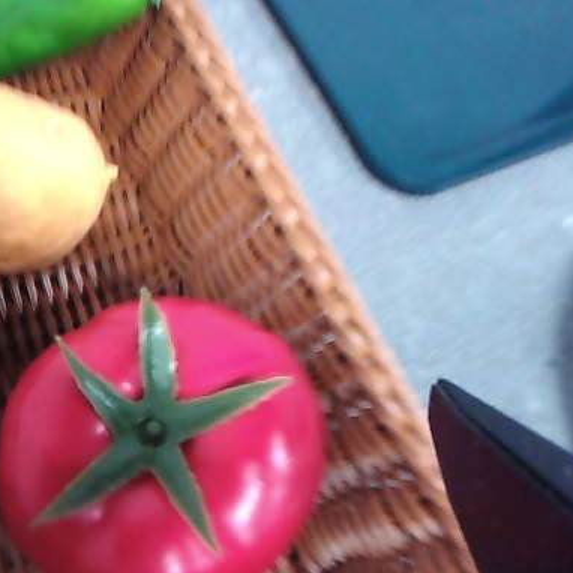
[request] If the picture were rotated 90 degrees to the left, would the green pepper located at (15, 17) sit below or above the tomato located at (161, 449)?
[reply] below
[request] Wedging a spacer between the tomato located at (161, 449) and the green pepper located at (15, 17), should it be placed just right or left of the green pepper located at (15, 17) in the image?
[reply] right
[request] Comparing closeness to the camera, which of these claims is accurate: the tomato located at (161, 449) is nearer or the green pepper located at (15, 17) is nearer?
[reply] the tomato is nearer
